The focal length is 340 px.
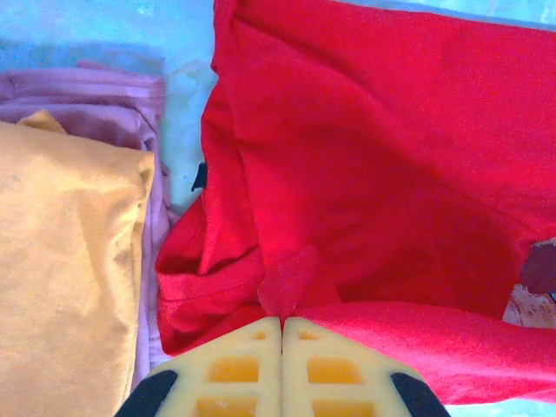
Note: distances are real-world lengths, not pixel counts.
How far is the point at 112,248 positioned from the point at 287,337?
0.143m

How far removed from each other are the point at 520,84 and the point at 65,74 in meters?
0.277

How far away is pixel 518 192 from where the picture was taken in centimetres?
21.9

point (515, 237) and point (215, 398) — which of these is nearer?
point (215, 398)

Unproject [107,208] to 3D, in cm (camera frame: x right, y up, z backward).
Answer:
(-9.1, 0.0, -18.1)

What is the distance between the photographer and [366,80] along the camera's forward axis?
8.32 inches

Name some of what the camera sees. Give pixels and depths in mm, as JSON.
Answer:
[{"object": "folded orange-yellow t-shirt", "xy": [60, 260], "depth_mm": 193}]

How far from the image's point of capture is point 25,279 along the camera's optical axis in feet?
0.638

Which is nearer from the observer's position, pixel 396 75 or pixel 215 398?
pixel 215 398

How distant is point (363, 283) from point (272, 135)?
0.116 metres

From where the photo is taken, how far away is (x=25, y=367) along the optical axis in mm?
206

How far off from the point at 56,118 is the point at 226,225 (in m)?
0.116

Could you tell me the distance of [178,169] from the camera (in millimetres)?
231

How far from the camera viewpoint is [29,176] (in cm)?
17.4

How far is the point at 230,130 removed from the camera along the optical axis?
0.213 metres

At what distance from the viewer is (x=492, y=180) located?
21.9 cm

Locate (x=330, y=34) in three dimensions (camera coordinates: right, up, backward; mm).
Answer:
(32, 105, -206)

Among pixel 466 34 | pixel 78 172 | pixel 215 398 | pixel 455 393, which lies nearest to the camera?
pixel 215 398
